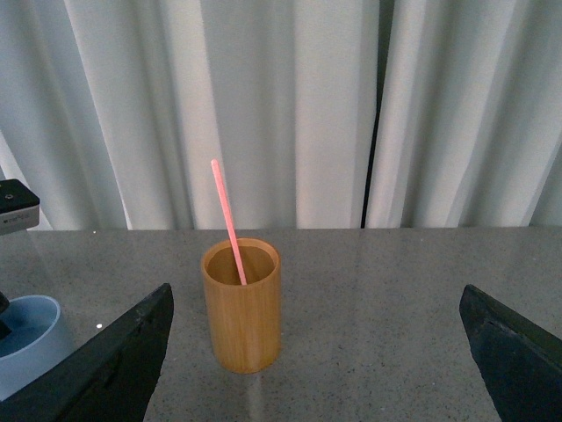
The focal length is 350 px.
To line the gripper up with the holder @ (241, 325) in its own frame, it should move 5 centimeters left and 20 centimeters down.
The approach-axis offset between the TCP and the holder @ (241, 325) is 17 centimeters.
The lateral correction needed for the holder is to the left.
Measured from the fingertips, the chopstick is 29 centimeters away.
